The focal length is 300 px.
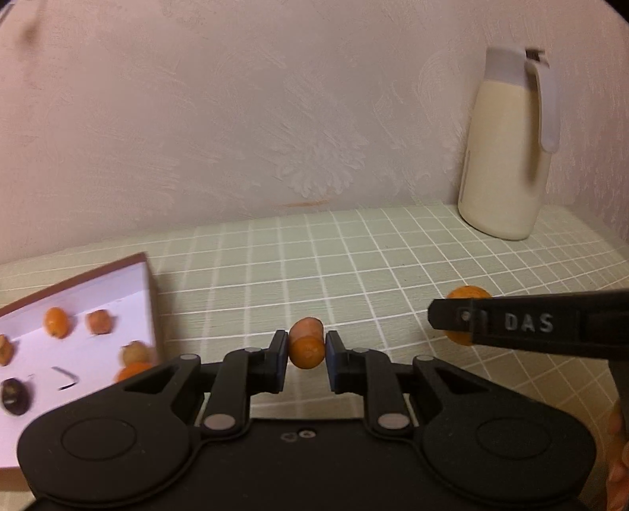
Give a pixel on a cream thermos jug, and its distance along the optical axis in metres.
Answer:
(503, 156), 0.301 metres

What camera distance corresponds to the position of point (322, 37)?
30.6 cm

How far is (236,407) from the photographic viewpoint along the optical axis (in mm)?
64

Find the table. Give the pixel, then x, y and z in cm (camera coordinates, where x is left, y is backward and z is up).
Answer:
(394, 252), at (-9.3, -33.6, 0.4)

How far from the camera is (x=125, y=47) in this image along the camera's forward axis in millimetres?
256

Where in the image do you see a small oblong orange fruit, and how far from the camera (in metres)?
[306, 345], 0.131 metres

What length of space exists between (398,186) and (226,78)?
0.979ft

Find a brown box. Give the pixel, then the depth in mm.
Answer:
(150, 299), 217 mm

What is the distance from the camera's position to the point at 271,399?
18.8cm

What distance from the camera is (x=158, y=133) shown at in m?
0.338

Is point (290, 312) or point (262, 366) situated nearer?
point (262, 366)

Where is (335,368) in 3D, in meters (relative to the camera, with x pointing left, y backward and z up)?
(-0.008, -0.099, -0.040)

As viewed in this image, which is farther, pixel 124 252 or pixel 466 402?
pixel 124 252

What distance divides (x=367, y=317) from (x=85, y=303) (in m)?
0.300

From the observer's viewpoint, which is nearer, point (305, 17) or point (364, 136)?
point (305, 17)

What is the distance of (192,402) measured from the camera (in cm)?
7.6

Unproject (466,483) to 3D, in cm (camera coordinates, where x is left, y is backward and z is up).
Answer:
(-2.8, -3.6, -4.1)

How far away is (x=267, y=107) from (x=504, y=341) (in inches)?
14.51

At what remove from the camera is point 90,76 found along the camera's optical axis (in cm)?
26.2

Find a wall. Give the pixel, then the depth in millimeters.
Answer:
(235, 117), 350 millimeters

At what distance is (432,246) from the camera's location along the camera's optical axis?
1.127 ft

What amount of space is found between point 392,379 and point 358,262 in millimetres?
243
